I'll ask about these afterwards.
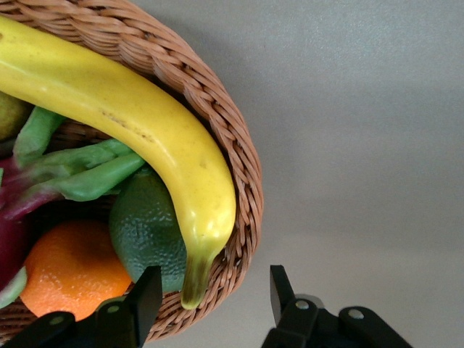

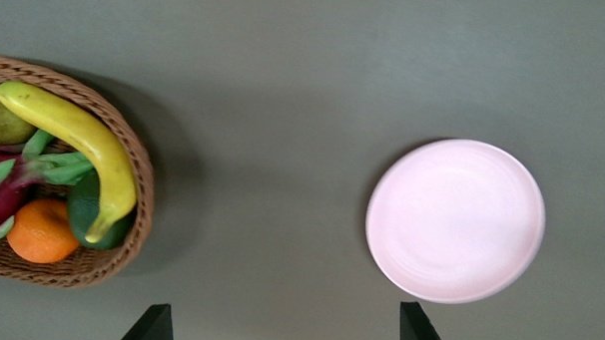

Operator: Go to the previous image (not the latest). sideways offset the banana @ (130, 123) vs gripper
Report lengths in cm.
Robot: 4.5 cm to the left, approximately.
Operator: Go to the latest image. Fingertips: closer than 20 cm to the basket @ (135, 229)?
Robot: nope
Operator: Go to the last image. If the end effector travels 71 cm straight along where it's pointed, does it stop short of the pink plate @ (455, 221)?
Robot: nope
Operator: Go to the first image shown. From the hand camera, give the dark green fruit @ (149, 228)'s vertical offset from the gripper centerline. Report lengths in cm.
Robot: I'd say 2.7 cm up.
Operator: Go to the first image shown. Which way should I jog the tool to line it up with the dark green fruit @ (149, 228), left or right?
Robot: Looks like left.
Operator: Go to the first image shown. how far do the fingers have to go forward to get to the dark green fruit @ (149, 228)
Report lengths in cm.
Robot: Roughly 0.9 cm ahead of the tips.
